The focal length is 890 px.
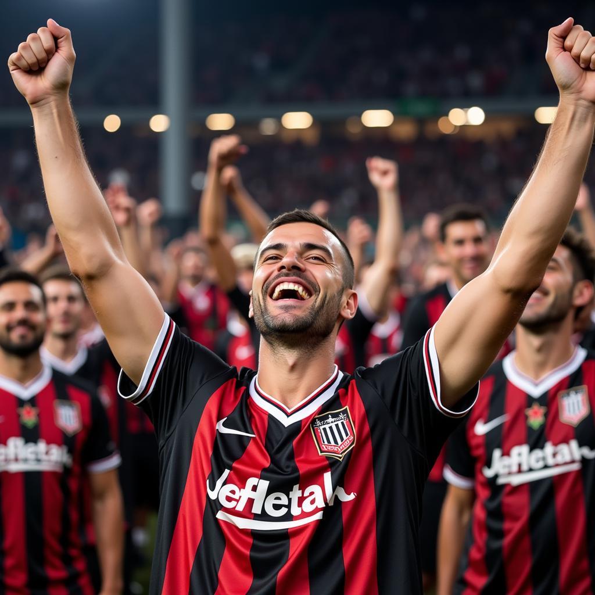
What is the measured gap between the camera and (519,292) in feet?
7.48

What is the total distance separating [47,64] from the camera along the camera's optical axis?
2414 mm

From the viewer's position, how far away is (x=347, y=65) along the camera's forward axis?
2920 cm

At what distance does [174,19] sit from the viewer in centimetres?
1922

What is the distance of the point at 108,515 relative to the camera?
4039 mm

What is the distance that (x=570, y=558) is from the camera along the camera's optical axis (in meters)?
3.29

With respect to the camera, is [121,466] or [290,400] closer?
[290,400]

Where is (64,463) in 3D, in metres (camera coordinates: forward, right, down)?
(3.96, -1.04, 0.74)

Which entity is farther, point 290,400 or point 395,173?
point 395,173

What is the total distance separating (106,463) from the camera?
410 centimetres

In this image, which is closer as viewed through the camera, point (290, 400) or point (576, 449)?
point (290, 400)

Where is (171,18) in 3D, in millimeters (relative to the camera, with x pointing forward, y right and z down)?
(19234, -2742, -6045)

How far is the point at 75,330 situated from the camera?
534cm

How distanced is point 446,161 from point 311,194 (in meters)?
4.41

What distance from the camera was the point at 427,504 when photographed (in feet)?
17.5

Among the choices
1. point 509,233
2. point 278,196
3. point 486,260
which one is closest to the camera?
point 509,233

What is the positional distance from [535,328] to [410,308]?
187cm

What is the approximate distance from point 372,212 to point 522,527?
2309 cm

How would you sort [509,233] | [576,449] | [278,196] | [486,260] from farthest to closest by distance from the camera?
[278,196] > [486,260] > [576,449] > [509,233]

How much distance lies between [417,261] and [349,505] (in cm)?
1193

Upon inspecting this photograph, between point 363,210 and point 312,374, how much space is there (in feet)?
79.0

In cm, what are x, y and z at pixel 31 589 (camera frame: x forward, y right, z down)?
(376, -113, 124)

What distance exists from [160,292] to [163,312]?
5093mm
